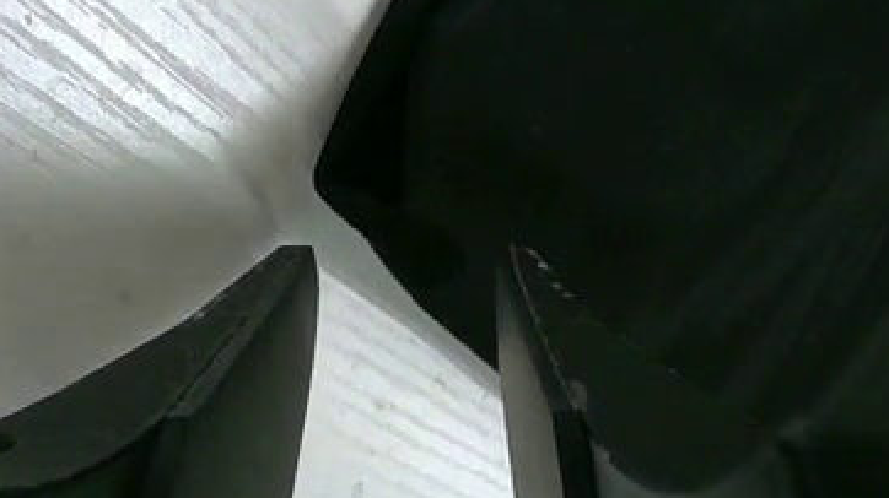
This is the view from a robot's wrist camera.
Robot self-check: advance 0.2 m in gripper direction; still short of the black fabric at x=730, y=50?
no
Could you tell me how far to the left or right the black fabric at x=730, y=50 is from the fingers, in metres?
Taken left-right from the claw, the black fabric at x=730, y=50 is located 0.081 m to the right.
